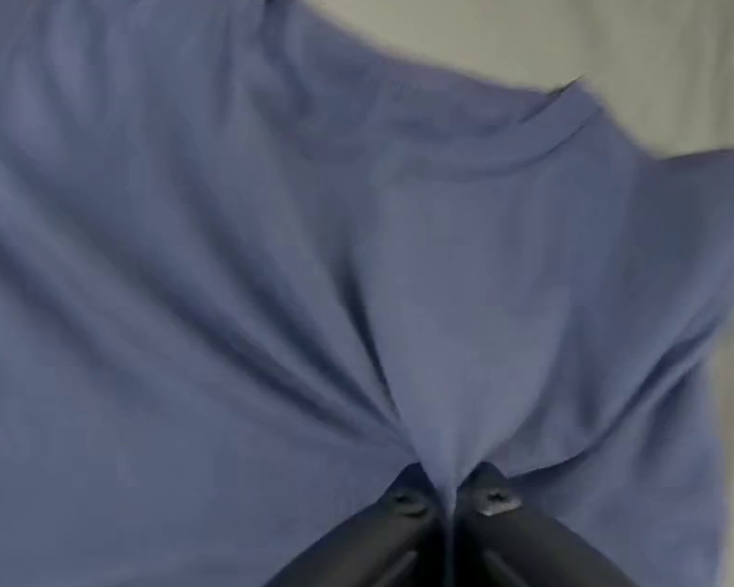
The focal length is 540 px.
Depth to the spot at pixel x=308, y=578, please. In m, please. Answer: Roughly 0.073 meters.
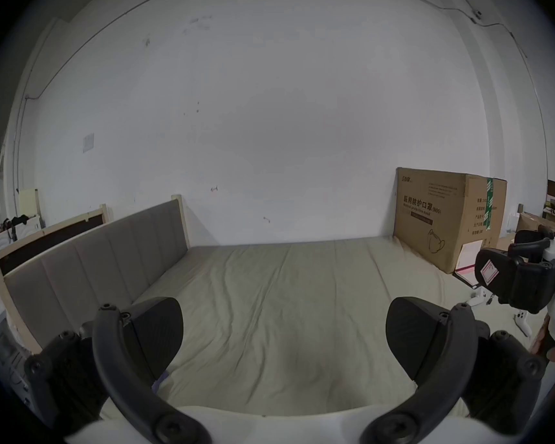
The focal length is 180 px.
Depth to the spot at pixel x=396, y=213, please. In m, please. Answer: Roughly 1.148 meters.
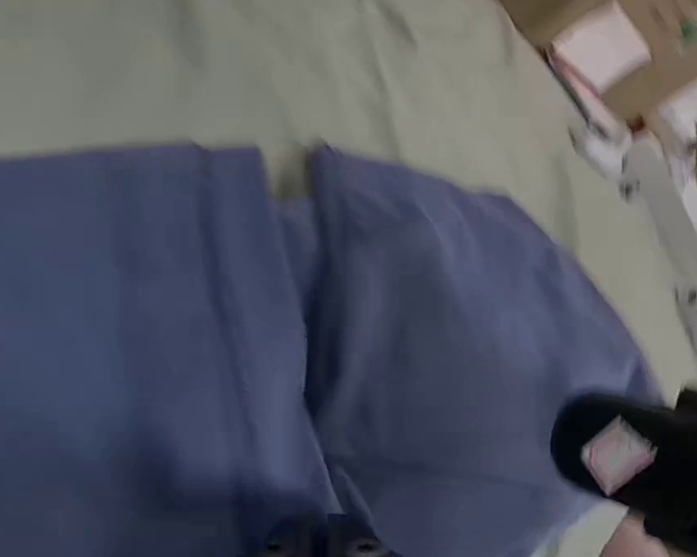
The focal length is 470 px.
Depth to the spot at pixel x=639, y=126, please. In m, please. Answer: Roughly 0.976 meters.
